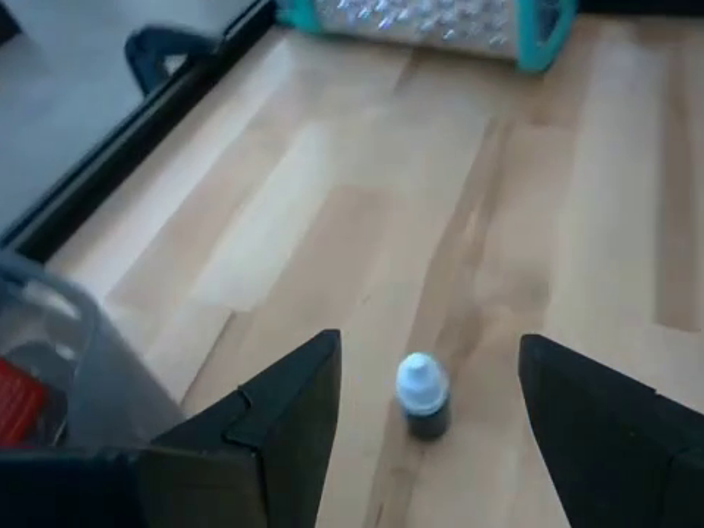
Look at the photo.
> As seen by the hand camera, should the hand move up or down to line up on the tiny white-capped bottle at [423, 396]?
down
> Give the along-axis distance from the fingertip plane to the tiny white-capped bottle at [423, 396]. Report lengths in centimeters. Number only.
4.0
